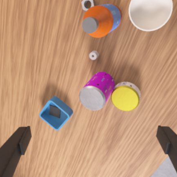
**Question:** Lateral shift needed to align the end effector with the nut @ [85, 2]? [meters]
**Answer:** The horizontal offset in the image from the tool tip to the nut @ [85, 2] is 0.011 m left.

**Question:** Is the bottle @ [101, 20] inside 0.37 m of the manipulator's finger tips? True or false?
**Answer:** true

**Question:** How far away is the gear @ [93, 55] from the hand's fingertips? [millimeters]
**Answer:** The gear @ [93, 55] sits 417 mm from the gripper's fingertips.

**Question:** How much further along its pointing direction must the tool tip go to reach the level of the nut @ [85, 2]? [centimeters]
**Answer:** The fingertips would come level with the nut @ [85, 2] after a forward move of 42.6 cm.

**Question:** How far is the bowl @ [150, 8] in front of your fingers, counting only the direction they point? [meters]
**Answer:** Measured along the approach axis, the fingertips are short of the bowl @ [150, 8] by 0.373 m.

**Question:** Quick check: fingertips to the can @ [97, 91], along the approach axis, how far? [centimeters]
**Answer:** Counting only the direction the gripper points, the can @ [97, 91] is ahead of the jaw tips by 31.2 cm.

